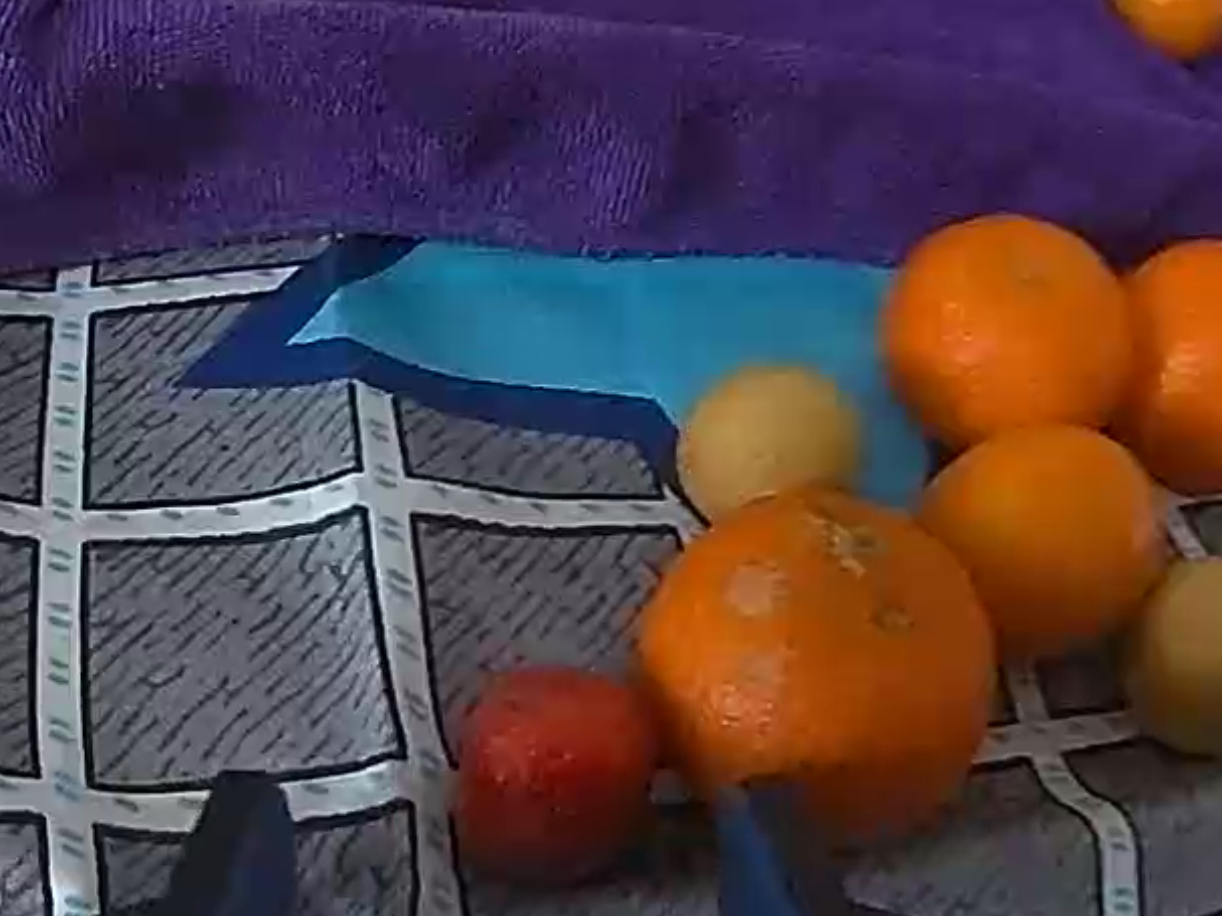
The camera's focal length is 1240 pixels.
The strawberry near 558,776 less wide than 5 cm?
Yes.
